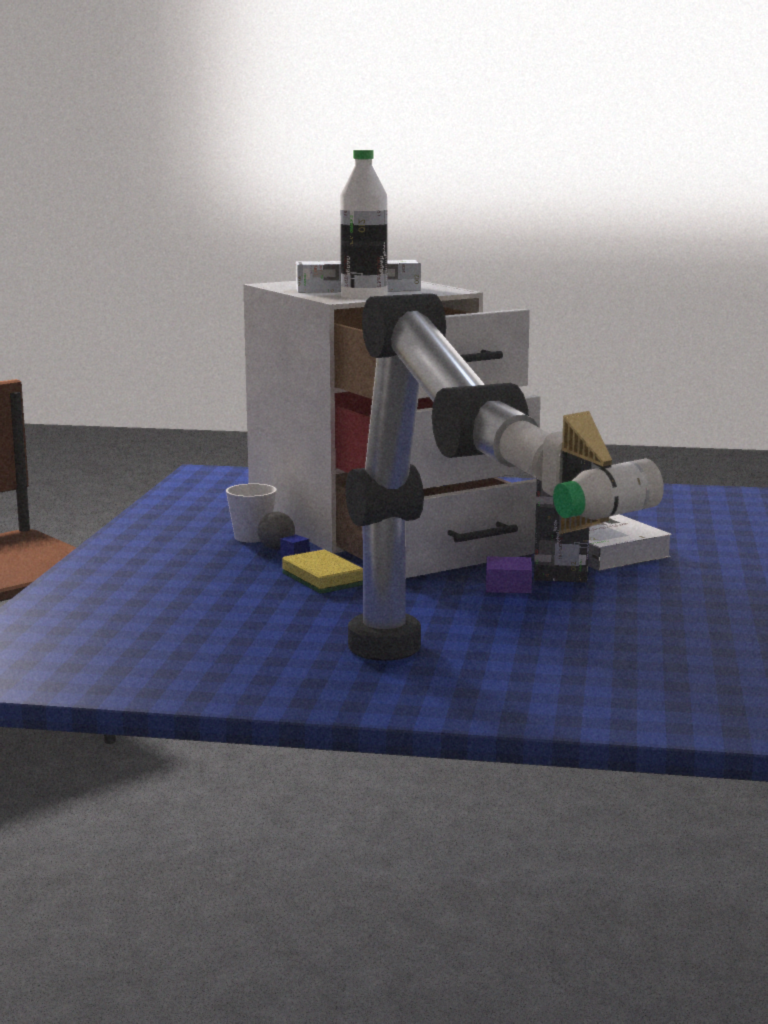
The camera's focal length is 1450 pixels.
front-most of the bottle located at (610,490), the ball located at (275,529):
The bottle
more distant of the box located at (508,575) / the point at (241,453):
The point at (241,453)
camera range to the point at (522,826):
3.16 meters
